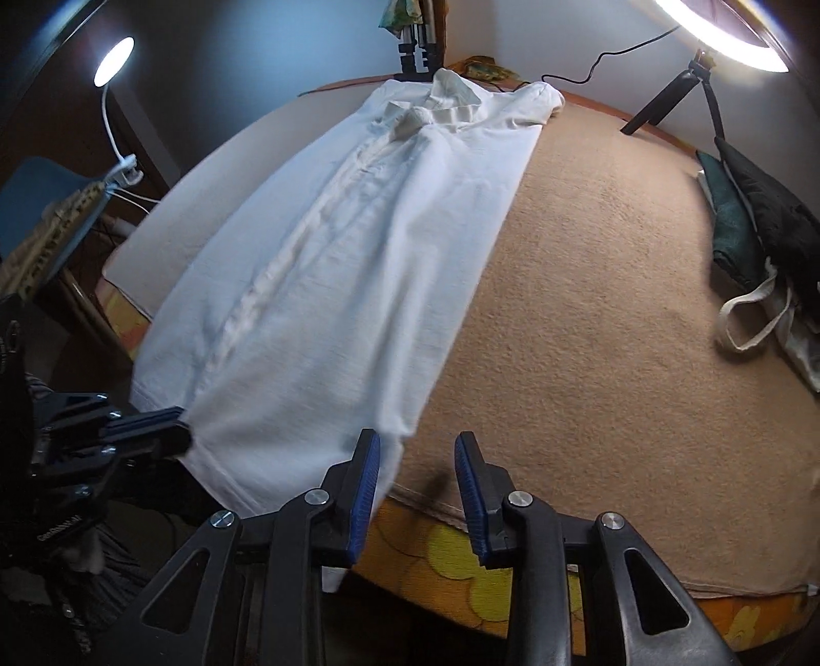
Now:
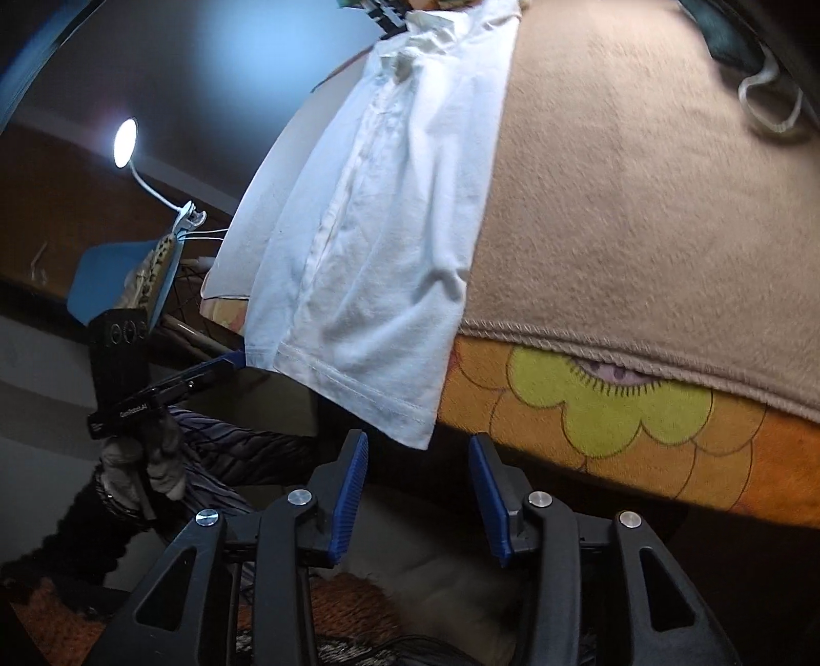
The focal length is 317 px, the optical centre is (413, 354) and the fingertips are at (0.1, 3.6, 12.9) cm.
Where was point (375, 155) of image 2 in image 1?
[340, 226]
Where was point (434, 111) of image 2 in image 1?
[424, 206]
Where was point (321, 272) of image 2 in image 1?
[238, 355]
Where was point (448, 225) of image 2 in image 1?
[401, 375]
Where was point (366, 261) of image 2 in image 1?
[296, 370]
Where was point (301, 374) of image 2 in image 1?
[193, 465]
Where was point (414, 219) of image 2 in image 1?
[365, 345]
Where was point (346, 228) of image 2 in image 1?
[282, 312]
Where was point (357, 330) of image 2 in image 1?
[270, 448]
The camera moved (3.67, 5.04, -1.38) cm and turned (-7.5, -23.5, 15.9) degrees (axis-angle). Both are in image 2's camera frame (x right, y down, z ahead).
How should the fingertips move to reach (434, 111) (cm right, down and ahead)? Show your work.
Match in image 1: (424, 206)
Lens distortion: too large to triangulate
Estimated depth ≈ 19.8 cm
Right of the camera ≈ 1.7 cm
Down from the camera ≈ -19.6 cm
From the fingertips = (right, down, depth) - fingertips = (1.7, -19.6, 19.8) - (0.1, 3.6, 12.9) = (1.6, -23.2, 6.9) cm
Would the fingertips close on that exact spot? no
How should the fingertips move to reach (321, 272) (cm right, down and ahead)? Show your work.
Match in image 1: (238, 355)
Lens distortion: too large to triangulate
Estimated depth ≈ 20.1 cm
Right of the camera ≈ -6.2 cm
Down from the camera ≈ -5.5 cm
From the fingertips = (right, down, depth) - fingertips = (-6.2, -5.5, 20.1) - (0.1, 3.6, 12.9) = (-6.3, -9.1, 7.2) cm
Would the fingertips close on that exact spot? no
